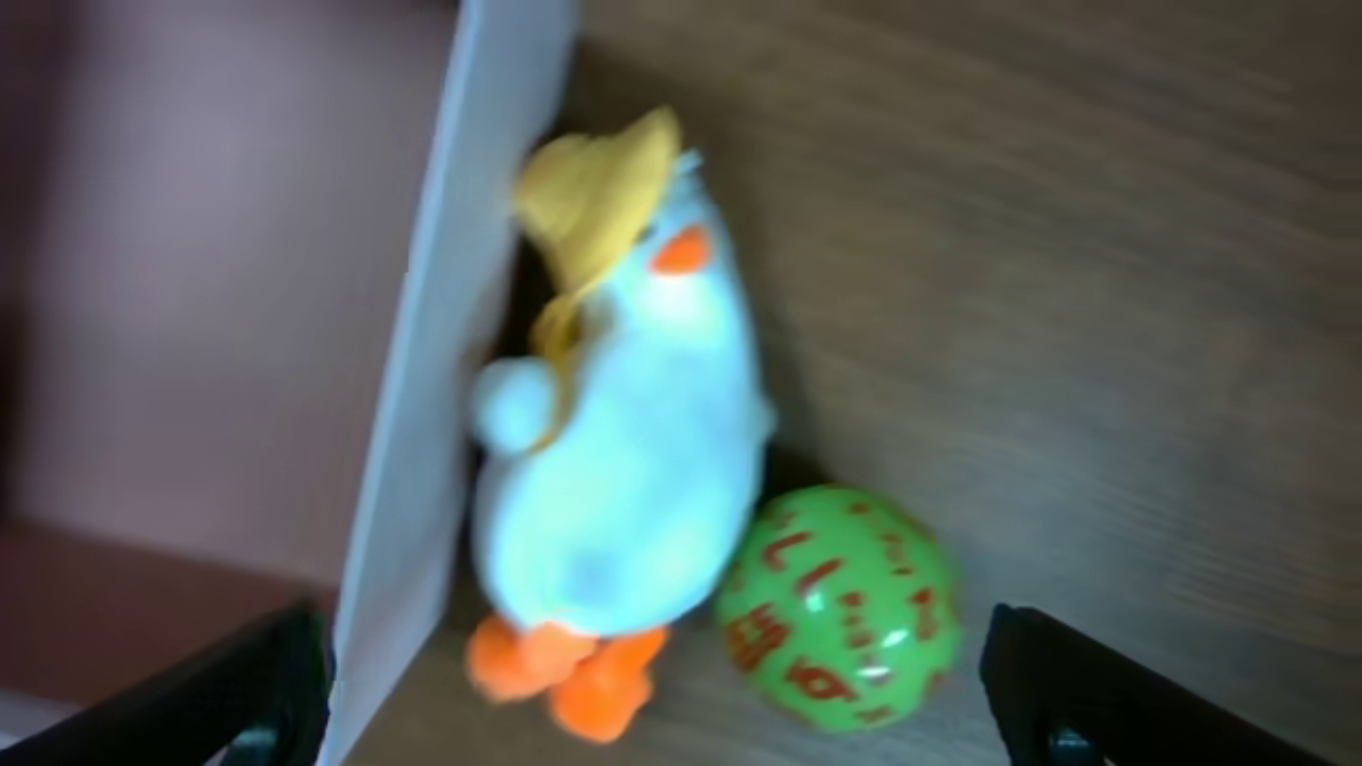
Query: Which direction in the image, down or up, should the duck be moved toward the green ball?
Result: down
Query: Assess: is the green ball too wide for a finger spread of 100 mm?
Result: no
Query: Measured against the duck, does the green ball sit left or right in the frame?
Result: right
